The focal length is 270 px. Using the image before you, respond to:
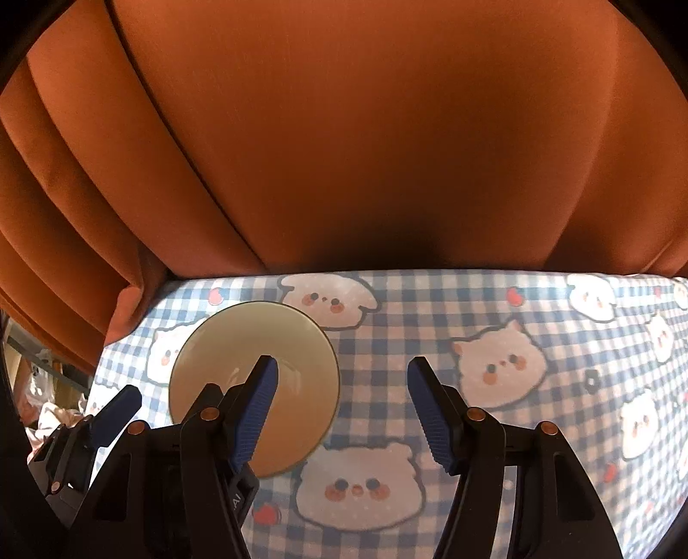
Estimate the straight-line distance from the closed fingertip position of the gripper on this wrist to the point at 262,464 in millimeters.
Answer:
82

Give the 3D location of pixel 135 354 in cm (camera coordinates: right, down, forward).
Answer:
(-26.2, 7.5, 25.4)

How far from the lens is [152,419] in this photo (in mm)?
205

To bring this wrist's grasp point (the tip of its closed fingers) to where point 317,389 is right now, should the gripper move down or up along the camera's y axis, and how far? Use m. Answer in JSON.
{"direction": "down", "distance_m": 0.024}

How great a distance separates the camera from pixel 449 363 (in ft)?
0.703

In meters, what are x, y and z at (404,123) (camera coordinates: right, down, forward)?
(0.041, -0.113, 0.145)

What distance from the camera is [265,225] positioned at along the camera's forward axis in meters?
0.232

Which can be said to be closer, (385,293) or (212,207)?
(212,207)

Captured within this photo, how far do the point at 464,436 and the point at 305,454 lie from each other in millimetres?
92

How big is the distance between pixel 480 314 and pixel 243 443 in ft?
0.784

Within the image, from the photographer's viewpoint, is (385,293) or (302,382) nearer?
(302,382)

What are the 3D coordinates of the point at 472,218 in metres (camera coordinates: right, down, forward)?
(0.119, -0.070, 0.214)

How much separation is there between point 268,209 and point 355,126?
10.5 centimetres

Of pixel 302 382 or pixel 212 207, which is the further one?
pixel 212 207

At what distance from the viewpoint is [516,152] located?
0.149 m

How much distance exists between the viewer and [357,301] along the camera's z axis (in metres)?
0.264

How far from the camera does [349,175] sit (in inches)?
7.30

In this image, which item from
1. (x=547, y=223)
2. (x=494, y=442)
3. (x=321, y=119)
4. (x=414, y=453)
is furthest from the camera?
(x=547, y=223)

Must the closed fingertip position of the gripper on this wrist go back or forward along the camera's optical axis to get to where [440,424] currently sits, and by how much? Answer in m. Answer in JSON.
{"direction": "back", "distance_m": 0.055}

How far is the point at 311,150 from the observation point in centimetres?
16.6

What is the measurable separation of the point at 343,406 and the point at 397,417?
46 millimetres

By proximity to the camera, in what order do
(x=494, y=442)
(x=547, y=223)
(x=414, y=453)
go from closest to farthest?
(x=494, y=442) → (x=414, y=453) → (x=547, y=223)

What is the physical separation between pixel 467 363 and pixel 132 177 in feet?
1.080

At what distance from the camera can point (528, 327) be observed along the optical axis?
0.220 m

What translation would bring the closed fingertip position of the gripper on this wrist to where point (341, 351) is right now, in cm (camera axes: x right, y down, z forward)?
(-0.2, 1.4, 10.6)

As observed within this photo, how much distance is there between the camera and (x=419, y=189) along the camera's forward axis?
7.65 inches

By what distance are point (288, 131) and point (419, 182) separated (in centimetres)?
10.5
